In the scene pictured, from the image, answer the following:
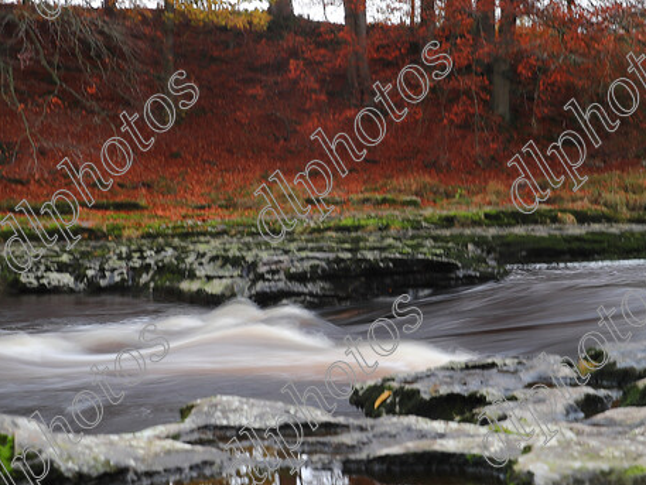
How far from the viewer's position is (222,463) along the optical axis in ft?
13.5

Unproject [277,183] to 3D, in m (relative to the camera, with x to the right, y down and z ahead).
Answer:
(-1.01, -1.33, 20.46)

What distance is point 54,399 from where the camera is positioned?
5730 mm

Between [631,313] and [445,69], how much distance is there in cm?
1554

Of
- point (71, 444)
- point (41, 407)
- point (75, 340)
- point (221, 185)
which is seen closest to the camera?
point (71, 444)

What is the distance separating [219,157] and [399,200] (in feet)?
25.1

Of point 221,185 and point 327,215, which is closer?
point 327,215

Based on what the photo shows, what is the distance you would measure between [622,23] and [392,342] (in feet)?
48.3

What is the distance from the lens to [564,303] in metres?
9.25

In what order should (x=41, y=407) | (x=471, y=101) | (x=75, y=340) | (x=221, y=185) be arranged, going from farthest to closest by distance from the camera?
1. (x=471, y=101)
2. (x=221, y=185)
3. (x=75, y=340)
4. (x=41, y=407)

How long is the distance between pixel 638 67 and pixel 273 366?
59.1ft

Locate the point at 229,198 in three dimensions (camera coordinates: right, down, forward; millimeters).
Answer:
(-1841, -864, 18044)

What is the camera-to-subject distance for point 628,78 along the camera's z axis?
75.1 ft

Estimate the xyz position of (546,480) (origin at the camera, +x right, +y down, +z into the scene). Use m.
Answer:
(0.83, 0.88, 3.40)

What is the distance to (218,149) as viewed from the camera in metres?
24.0

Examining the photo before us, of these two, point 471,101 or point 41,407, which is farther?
point 471,101

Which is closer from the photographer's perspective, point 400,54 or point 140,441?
point 140,441

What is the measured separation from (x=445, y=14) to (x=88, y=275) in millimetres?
12303

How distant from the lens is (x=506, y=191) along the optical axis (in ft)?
60.8

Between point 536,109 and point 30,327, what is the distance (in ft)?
59.0

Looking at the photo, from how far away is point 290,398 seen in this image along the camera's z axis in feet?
19.1

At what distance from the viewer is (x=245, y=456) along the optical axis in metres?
4.23

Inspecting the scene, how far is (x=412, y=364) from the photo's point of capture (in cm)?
675
